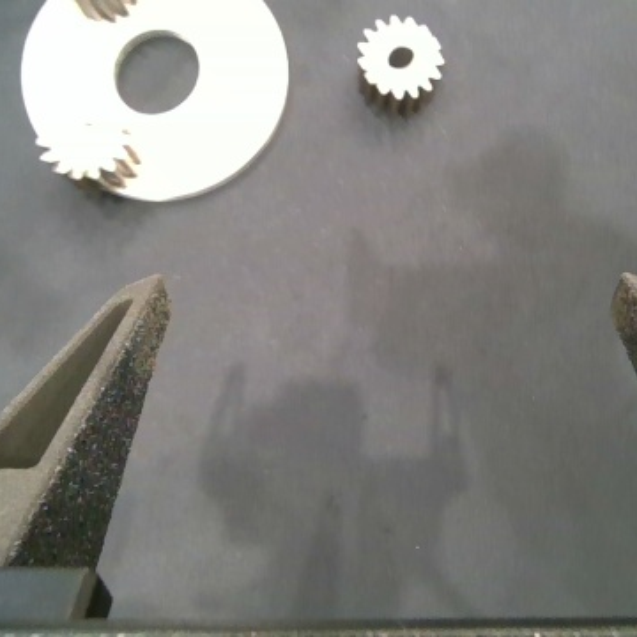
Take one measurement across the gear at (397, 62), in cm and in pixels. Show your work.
Real size ≈ 4.2 cm
Edges: (360, 44), (434, 81)
Size in the image = √((434 − 360)² + (81 − 44)²) = 83 px
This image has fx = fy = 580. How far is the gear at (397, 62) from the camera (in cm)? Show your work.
Distance = focal length × real size / size in the image = 580 × 4.2 / 83 = 29.3 cm
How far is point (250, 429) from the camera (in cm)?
29.6
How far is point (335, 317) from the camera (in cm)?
30.2
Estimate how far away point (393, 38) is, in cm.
28.9
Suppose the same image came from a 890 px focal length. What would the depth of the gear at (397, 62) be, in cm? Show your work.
Distance = focal length × real size / size in the image = 890 × 4.2 / 83 = 45.0 cm
